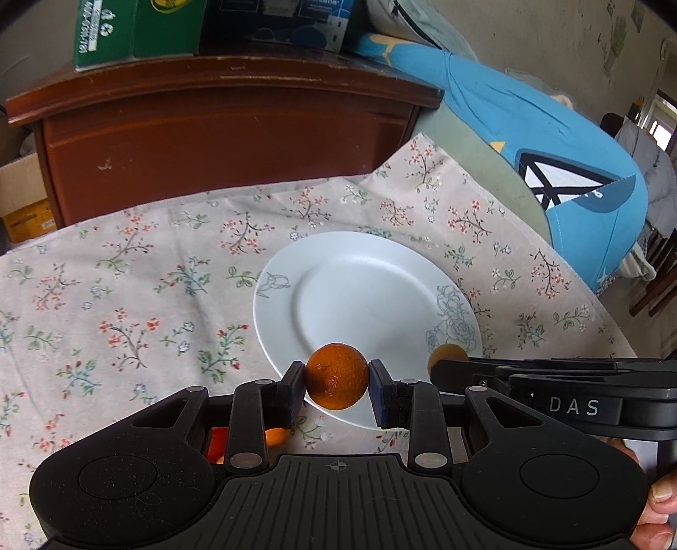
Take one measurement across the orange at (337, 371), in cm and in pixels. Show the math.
Physical size ≈ 3.2 cm
Edges: (337, 342), (337, 410)
Size in pixels = 410 - 342 = 68 px
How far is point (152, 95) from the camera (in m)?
0.201
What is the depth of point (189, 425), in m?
0.071
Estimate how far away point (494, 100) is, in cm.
29.0
